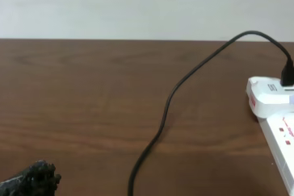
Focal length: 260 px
| the strip at [287, 136] horizontal offset from tool tip (meters; positive means left) | -0.13 |
| end effector approach offset of the strip at [287, 136] (meters) | 0.19 |
